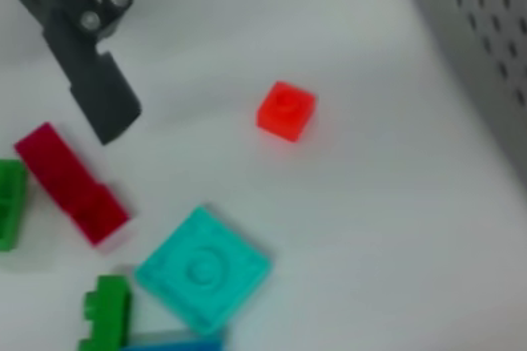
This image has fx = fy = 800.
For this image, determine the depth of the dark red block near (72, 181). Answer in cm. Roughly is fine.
28

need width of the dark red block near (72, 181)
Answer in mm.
16

